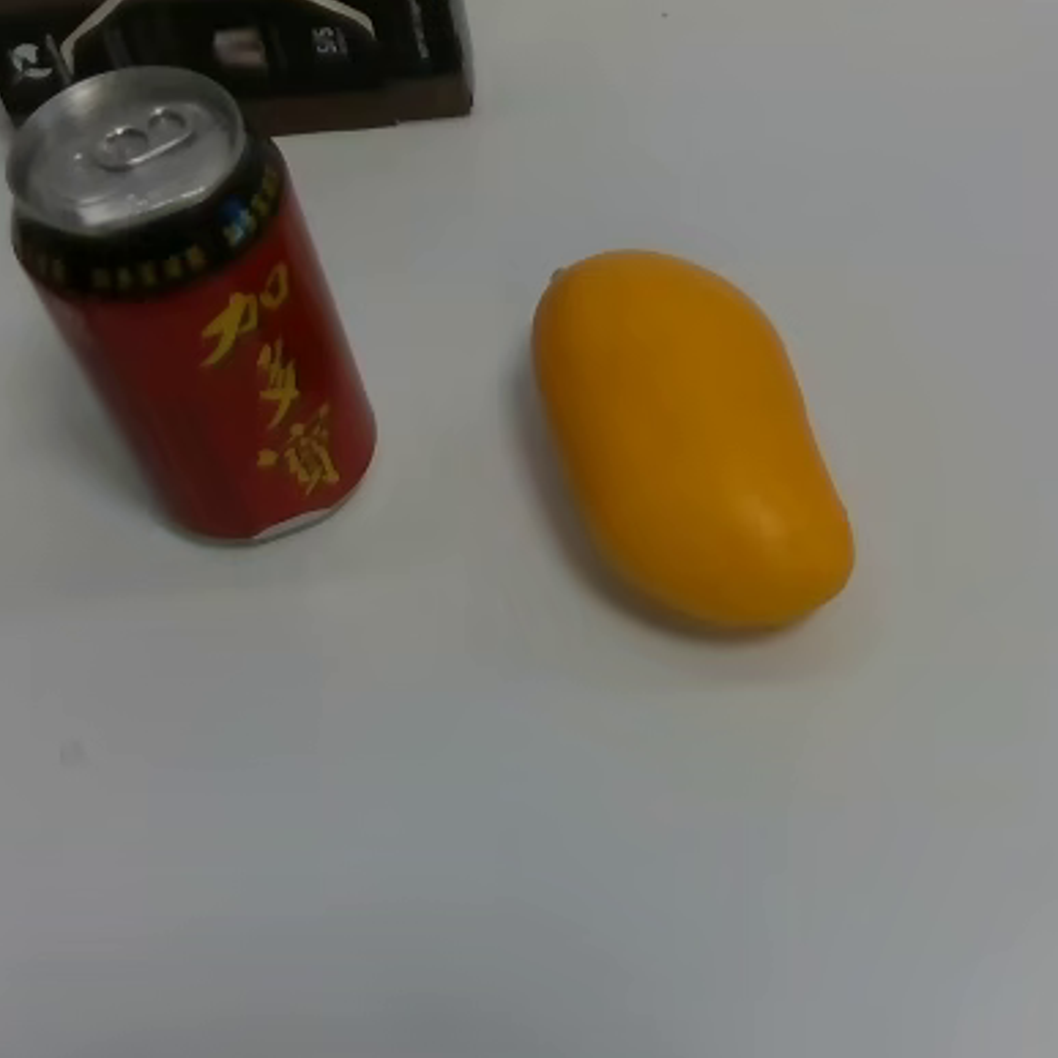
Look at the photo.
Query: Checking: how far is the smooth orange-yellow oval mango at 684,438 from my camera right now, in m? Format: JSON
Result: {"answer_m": 0.400}
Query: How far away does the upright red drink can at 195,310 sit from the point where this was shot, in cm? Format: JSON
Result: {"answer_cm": 38.2}
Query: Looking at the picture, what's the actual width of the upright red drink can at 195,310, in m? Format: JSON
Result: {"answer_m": 0.061}
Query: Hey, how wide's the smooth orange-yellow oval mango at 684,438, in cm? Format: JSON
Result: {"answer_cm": 6.4}
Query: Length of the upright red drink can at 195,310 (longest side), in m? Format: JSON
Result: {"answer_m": 0.120}
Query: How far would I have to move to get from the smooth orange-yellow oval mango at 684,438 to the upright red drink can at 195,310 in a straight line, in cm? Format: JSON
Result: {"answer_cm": 11.6}
